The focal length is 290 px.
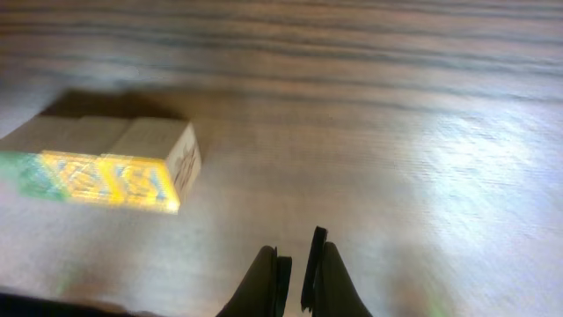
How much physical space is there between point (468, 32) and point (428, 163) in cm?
5.6

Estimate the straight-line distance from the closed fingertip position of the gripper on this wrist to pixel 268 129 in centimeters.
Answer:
5.9

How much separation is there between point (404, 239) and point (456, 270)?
0.045 metres

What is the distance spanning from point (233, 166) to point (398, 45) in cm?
9.4

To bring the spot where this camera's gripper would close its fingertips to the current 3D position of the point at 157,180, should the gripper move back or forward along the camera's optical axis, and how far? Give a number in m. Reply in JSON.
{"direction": "forward", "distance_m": 0.023}

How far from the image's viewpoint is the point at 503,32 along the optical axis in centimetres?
8.9

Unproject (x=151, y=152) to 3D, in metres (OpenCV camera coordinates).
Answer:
(-0.052, -0.002, 0.116)

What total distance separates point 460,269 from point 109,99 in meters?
0.220

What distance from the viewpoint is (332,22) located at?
9.6cm

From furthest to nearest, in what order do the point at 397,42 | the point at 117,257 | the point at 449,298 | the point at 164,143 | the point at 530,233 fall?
the point at 117,257, the point at 449,298, the point at 530,233, the point at 164,143, the point at 397,42

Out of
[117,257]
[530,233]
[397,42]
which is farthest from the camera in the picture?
[117,257]

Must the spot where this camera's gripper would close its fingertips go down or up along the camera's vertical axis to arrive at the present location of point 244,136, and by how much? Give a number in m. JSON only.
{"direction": "up", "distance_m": 0.044}

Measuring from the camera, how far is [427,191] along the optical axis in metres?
0.138

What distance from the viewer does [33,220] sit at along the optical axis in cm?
22.6

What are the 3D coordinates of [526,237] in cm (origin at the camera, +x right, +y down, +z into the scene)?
(12.9, 4.2, 14.7)

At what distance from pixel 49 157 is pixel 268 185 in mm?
98

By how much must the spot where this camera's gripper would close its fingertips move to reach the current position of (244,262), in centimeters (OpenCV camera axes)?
(-2.5, 4.4, 11.9)

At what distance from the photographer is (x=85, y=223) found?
21.4 cm

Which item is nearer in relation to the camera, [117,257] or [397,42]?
[397,42]

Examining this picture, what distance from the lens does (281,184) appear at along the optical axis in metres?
0.152

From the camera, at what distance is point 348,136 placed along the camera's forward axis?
0.410 feet

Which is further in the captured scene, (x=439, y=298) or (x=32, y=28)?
(x=439, y=298)

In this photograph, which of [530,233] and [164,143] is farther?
[530,233]

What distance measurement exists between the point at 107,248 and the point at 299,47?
23.4 centimetres

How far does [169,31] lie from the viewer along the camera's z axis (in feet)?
0.351

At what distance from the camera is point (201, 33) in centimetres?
10.6

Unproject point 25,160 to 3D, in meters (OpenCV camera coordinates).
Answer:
(-0.109, 0.001, 0.121)
